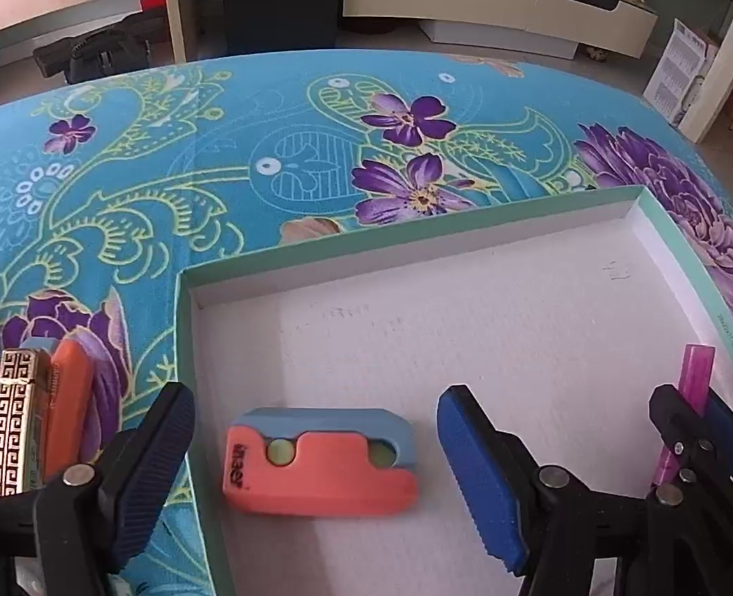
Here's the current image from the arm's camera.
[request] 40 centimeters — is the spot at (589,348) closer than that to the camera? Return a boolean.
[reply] True
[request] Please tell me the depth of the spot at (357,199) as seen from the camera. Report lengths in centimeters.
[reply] 24 centimeters
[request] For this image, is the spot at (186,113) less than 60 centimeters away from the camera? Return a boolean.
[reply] True
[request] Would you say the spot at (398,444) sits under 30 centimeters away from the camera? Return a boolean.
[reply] True
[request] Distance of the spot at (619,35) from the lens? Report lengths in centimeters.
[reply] 126 centimeters
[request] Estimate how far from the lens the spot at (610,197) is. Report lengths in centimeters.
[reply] 24 centimeters
